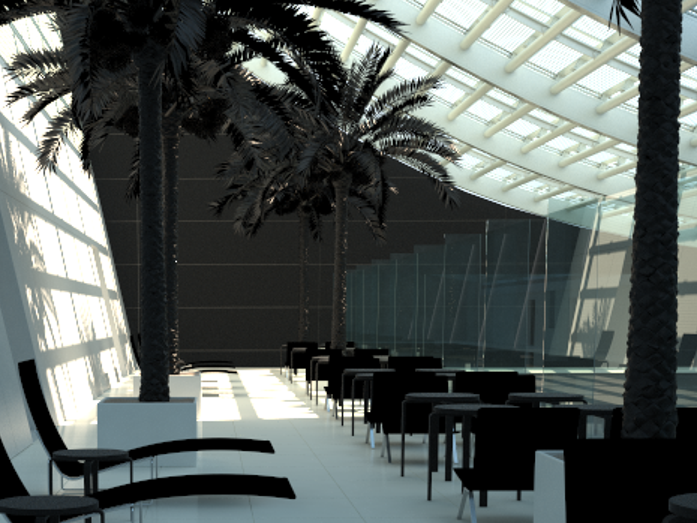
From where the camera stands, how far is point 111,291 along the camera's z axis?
112 ft

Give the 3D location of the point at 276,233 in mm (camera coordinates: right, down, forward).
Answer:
(-2095, -799, 38373)

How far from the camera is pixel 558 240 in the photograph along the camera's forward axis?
13.4 meters

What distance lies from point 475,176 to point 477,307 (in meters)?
19.1

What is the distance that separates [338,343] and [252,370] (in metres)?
9.47

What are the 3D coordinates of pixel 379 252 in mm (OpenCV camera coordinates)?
(875, -216, 38645)

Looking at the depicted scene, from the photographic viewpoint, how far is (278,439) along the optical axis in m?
15.9

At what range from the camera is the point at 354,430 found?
17248 mm

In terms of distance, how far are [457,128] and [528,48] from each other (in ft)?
26.0

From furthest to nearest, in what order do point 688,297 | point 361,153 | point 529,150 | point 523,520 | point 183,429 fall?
point 529,150
point 361,153
point 183,429
point 688,297
point 523,520

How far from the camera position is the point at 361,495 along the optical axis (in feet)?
36.1

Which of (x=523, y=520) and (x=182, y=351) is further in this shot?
(x=182, y=351)

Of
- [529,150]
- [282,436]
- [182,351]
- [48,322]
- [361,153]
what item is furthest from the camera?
[182,351]

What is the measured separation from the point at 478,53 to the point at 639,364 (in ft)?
61.2

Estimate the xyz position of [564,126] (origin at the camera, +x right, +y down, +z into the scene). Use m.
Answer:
(4.40, -2.70, 28.62)

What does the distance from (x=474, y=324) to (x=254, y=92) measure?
4545 mm

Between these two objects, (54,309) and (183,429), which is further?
(54,309)

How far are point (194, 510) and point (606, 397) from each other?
4.72 m

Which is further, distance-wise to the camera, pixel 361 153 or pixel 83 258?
pixel 83 258

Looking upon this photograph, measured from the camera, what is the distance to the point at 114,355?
1192 inches

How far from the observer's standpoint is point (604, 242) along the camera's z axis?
13204 millimetres

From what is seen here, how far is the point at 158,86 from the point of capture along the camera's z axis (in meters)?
13.6

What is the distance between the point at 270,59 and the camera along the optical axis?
48.4 feet
